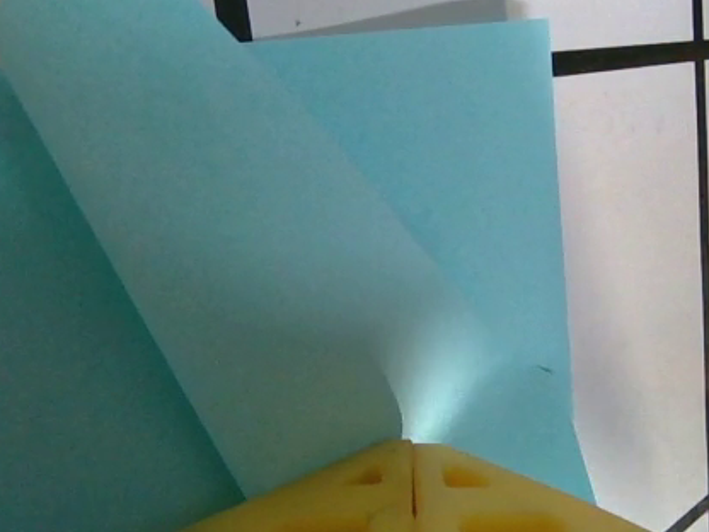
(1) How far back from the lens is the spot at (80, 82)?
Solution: 6 centimetres
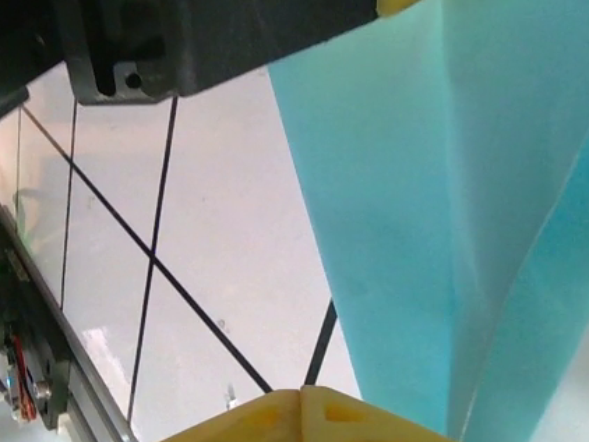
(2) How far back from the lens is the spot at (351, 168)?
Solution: 14 centimetres
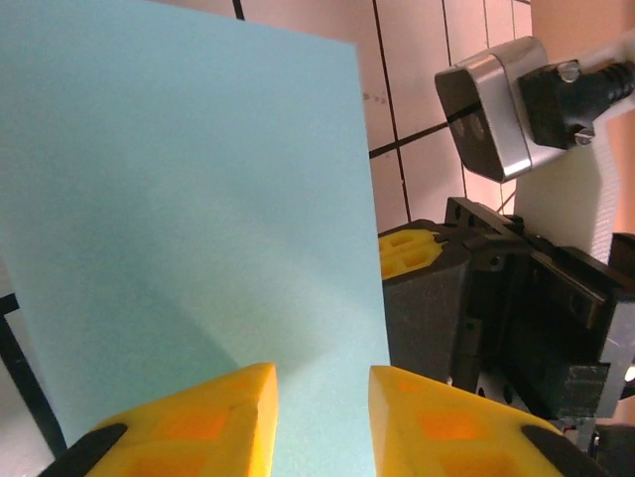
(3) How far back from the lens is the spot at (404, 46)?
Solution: 23 centimetres
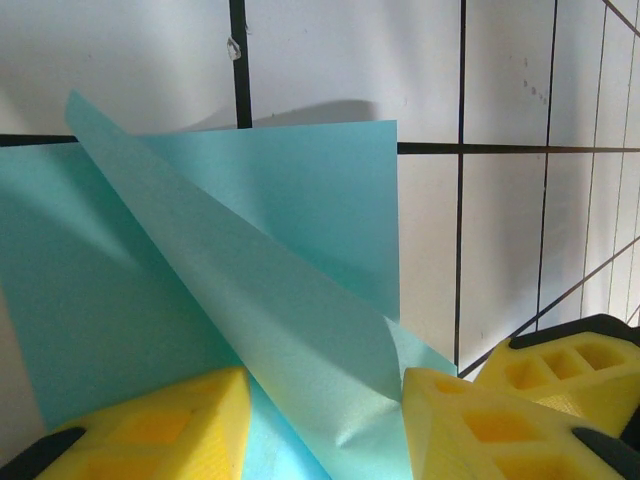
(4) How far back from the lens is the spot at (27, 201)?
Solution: 6 centimetres
